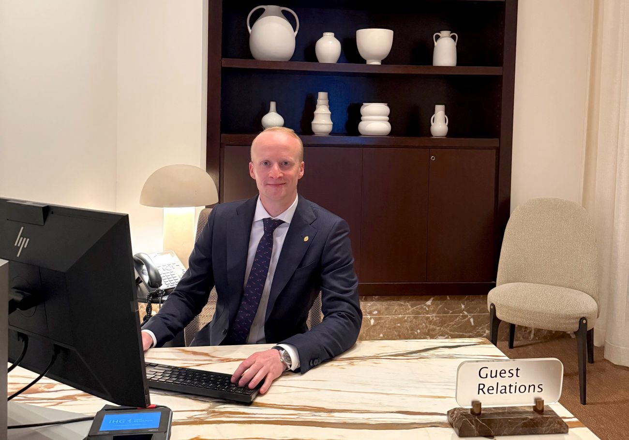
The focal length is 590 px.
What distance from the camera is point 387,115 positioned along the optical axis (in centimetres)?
377

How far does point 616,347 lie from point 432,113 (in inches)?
73.5

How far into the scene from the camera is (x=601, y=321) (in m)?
3.77

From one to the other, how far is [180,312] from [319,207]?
0.58 metres

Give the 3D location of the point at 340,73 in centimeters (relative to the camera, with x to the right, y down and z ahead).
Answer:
(17, -93, 375)

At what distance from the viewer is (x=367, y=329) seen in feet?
12.8

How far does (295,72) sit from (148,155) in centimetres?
109

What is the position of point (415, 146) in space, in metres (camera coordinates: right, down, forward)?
(0.64, -0.46, 3.72)

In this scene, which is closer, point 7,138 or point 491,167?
point 7,138

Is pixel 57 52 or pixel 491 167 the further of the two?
pixel 491 167

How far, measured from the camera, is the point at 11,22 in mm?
2166

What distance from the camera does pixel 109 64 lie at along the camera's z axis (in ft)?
10.7

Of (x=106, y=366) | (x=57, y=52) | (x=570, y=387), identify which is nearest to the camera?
(x=106, y=366)

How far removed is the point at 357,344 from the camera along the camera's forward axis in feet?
5.53

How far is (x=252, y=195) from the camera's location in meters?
3.65

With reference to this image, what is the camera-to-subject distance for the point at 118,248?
3.23 feet

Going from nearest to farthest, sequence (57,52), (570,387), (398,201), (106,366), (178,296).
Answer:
1. (106,366)
2. (178,296)
3. (57,52)
4. (570,387)
5. (398,201)

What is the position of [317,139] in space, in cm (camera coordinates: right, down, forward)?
(2, -50, 366)

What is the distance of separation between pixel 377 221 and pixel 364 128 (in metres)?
0.59

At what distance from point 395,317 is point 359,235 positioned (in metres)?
0.61

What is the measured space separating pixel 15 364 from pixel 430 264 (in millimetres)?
2959

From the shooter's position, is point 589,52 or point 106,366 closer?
point 106,366

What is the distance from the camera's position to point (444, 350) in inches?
63.3
